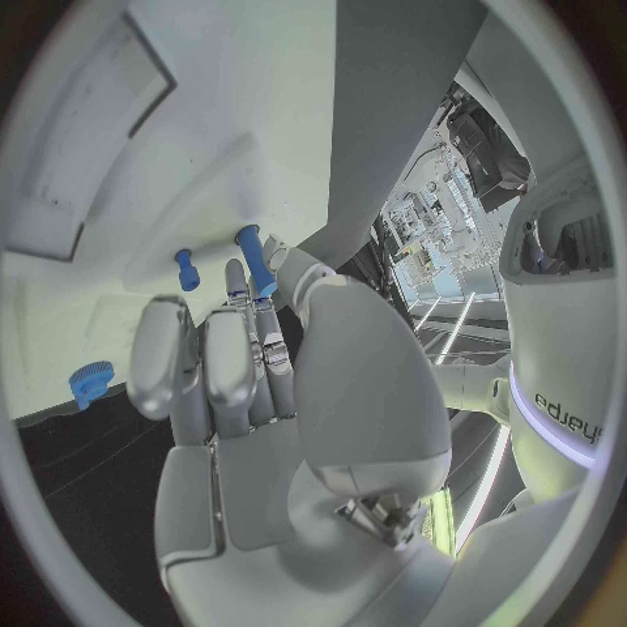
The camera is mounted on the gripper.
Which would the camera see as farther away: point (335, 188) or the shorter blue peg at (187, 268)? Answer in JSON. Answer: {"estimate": "point (335, 188)"}
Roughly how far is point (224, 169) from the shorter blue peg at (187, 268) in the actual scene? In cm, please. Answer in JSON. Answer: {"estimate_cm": 5.4}
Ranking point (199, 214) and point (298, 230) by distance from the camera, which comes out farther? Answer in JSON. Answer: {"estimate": "point (298, 230)"}
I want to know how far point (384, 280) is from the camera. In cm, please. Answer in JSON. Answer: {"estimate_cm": 64.0}
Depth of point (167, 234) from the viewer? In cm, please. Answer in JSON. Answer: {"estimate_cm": 8.1}
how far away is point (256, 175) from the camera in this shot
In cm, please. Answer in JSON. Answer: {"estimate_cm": 9.5}
